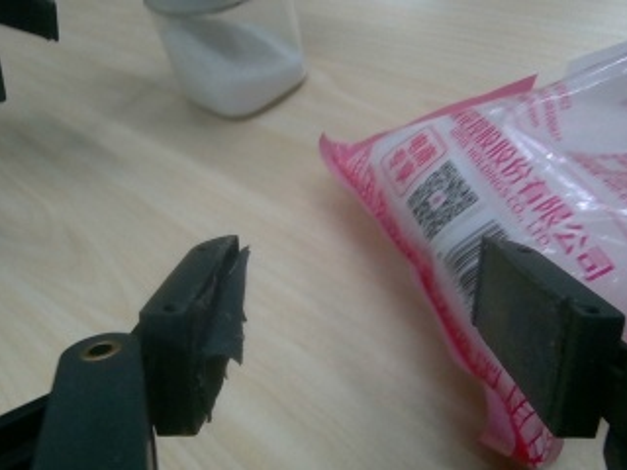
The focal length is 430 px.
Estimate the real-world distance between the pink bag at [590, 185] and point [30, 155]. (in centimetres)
31.0 cm
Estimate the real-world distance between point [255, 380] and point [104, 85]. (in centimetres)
27.8 cm
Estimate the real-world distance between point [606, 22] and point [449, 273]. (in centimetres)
26.0 cm
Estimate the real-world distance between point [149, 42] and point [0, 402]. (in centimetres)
30.7 cm
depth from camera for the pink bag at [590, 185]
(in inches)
4.6 in
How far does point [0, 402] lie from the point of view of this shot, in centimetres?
16.7 cm
